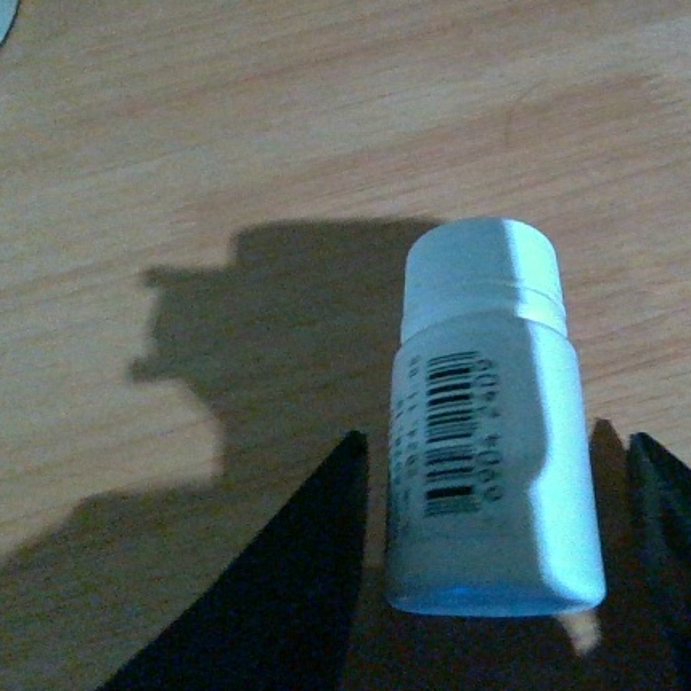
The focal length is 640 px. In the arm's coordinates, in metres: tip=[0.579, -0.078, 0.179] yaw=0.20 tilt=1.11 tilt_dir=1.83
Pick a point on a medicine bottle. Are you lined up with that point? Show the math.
Medicine bottle: at (489, 452)
Going straight down, the gripper lands at: (490, 456)
Offset right in the image ≈ 0.000 m
Offset up in the image ≈ -0.006 m
Image right, in the arm's axes = (cos(yaw), sin(yaw)) = (cos(0.20), sin(0.20)) = (0.980, 0.199)
Image up, in the arm's axes = (-sin(yaw), cos(yaw)) = (-0.199, 0.980)
Move = offset right × image right + offset up × image up = 0.000 × (0.980, 0.199) + (-0.006) × (-0.199, 0.980) = (0.001, -0.006) m
Goal = tip + move = (0.579, -0.078) + (0.001, -0.006) = (0.580, -0.084) m
Length of the move = √(0.001² + (-0.006)²) = 0.006 m
Lined up (within 0.02 m)? 0.006 < 0.02, so yes
